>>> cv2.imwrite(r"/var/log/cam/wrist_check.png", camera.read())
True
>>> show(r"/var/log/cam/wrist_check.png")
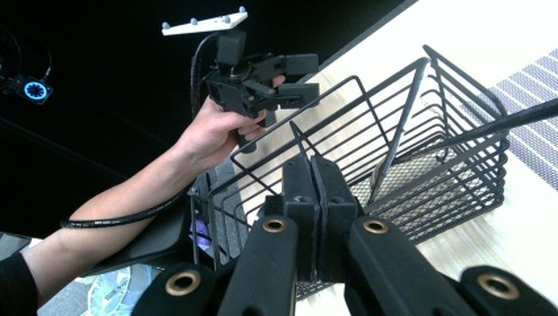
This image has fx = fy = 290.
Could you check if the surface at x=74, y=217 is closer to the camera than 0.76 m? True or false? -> true
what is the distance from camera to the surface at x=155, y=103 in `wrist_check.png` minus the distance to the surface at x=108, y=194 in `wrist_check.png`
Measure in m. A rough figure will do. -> 0.79
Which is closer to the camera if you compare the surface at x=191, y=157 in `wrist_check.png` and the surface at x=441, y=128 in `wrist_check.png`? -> surface at x=441, y=128 in `wrist_check.png`
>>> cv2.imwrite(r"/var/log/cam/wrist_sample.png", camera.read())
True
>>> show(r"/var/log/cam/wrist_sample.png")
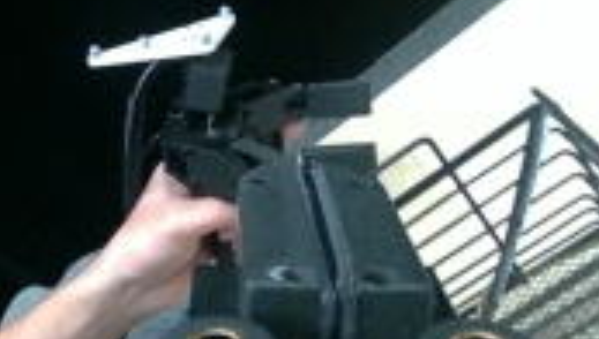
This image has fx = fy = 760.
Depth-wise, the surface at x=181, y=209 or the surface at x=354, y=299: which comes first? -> surface at x=354, y=299
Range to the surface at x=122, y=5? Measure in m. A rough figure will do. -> 1.15
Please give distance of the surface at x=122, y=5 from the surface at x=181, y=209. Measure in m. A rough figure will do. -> 0.80
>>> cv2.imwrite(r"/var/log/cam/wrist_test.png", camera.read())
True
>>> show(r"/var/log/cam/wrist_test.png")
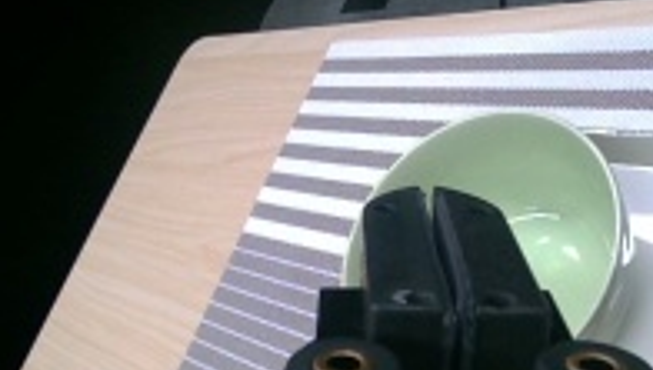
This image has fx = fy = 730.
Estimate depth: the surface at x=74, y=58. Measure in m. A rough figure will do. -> 1.23
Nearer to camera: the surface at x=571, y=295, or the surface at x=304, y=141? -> surface at x=571, y=295
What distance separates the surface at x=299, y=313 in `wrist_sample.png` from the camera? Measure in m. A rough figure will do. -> 0.08
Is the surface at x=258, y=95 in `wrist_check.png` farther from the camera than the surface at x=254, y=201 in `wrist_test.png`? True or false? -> false
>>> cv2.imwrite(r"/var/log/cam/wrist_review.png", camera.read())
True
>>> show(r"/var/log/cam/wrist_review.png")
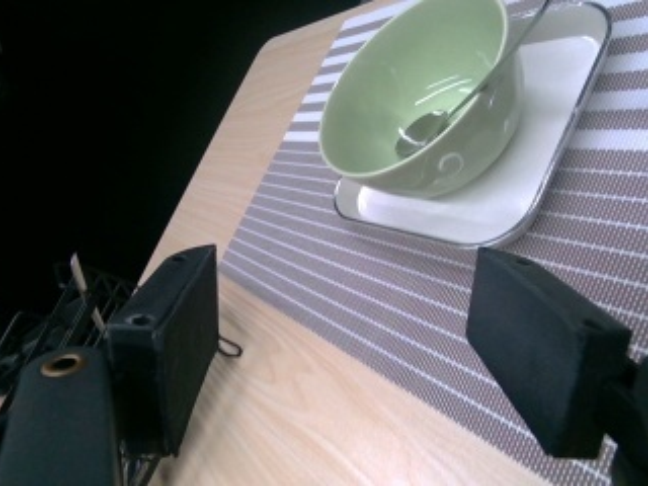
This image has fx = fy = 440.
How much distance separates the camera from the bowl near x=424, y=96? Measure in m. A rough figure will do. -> 0.30
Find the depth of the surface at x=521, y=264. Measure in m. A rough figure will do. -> 0.09
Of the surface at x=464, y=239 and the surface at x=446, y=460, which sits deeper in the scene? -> surface at x=464, y=239
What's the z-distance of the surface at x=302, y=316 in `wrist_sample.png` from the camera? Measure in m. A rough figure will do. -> 0.08
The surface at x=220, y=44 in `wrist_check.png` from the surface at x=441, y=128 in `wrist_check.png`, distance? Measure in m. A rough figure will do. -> 0.25
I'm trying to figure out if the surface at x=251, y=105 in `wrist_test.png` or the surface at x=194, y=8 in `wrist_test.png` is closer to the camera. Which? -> surface at x=251, y=105 in `wrist_test.png`
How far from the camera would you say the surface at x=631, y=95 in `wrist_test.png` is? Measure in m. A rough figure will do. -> 0.34
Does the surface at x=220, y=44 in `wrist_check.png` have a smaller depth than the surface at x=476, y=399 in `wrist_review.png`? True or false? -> false
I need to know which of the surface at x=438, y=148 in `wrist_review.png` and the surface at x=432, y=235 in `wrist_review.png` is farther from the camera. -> surface at x=432, y=235 in `wrist_review.png`
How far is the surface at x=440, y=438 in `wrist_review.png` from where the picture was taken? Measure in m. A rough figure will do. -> 0.22
